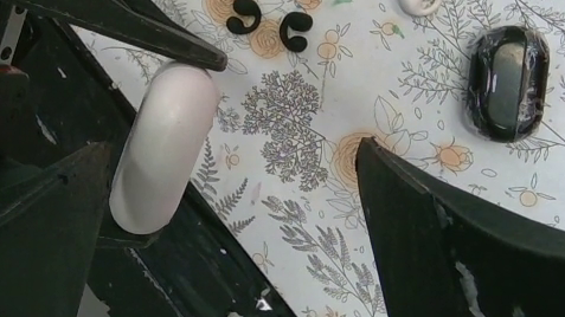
**side-to-side offset of the black oval case at pixel (x=507, y=82) from fingertips
A) 0.151 metres to the right
B) 0.151 metres to the left**
A) 0.151 metres to the right

**Can you tell how far the black oval case at pixel (x=507, y=82) is from the camera?
A) 0.173 metres
B) 0.257 metres
C) 0.381 metres**
B) 0.257 metres

